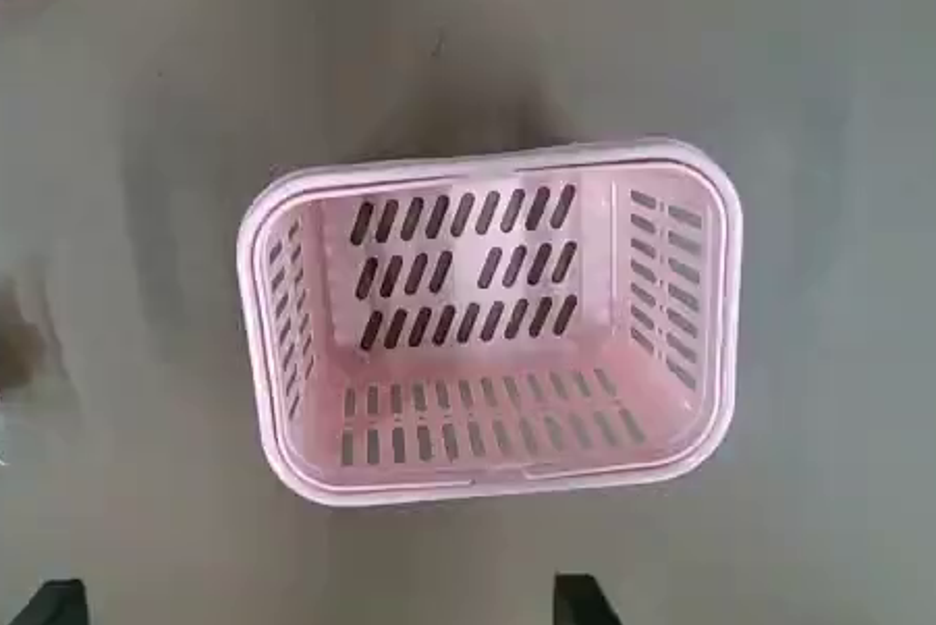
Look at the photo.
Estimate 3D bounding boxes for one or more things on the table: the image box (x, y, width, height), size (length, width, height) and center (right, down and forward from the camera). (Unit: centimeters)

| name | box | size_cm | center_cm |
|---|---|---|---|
| pink plastic basket | [239, 141, 502, 364] | [27.0, 19.4, 15.6] | [0.8, -1.1, 52.3] |

